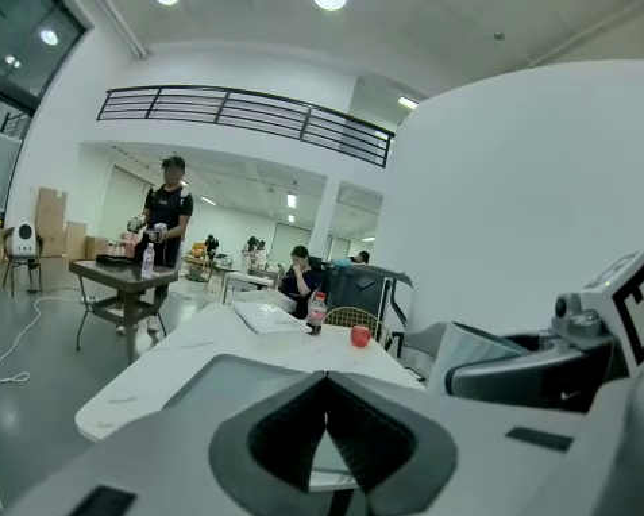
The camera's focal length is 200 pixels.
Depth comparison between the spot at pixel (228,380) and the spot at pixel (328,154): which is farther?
the spot at pixel (328,154)
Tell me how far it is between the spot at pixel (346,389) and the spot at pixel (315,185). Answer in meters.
4.03 m
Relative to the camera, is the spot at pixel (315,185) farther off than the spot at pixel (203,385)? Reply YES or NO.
YES
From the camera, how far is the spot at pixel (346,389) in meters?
0.08 m
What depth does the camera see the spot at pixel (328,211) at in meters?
3.09 m
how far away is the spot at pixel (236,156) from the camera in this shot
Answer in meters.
2.99 m
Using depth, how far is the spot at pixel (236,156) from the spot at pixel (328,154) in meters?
1.47 m
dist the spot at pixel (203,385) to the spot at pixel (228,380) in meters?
0.05 m
